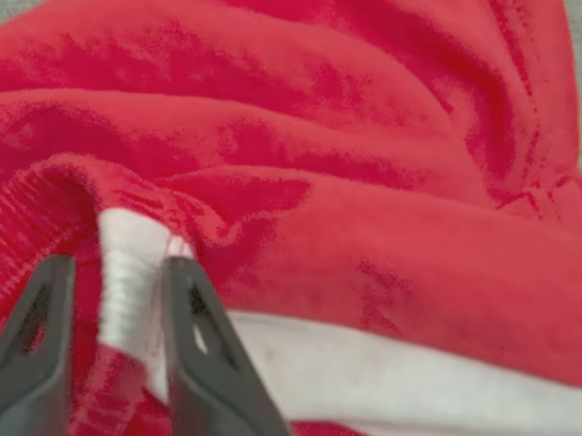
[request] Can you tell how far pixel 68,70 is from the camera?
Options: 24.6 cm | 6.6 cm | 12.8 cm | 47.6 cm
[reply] 12.8 cm
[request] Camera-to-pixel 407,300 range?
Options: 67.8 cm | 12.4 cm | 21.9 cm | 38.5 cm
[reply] 12.4 cm
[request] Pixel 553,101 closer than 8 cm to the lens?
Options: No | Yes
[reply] No
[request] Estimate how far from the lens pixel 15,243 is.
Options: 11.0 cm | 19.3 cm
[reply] 11.0 cm
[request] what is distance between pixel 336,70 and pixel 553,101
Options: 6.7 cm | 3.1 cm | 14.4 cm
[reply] 6.7 cm
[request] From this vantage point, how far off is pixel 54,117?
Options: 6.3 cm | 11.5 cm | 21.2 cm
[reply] 11.5 cm
